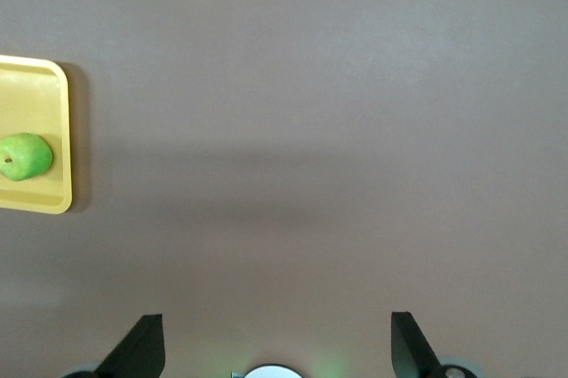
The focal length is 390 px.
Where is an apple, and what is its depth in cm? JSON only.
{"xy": [21, 155], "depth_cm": 61.8}
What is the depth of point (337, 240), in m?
0.68
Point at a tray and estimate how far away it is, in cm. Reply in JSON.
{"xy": [25, 99], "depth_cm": 66.4}
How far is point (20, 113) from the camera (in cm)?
67.1
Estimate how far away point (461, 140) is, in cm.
61.8
